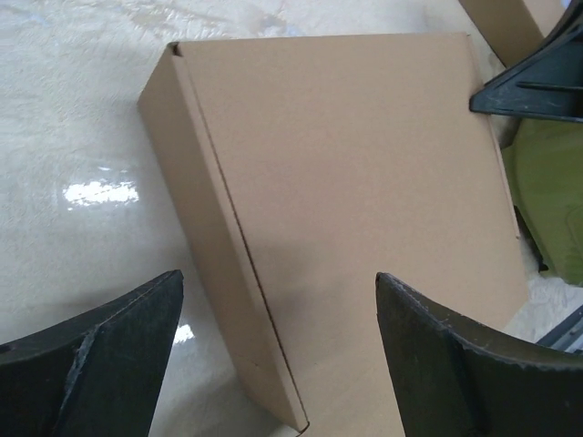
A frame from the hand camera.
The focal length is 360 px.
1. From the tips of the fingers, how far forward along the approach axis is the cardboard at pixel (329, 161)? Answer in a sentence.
In the gripper's forward direction, the gap from the tips to the cardboard at pixel (329, 161) measures 2.7 in.
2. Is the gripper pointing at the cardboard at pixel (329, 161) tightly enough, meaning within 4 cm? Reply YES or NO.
YES
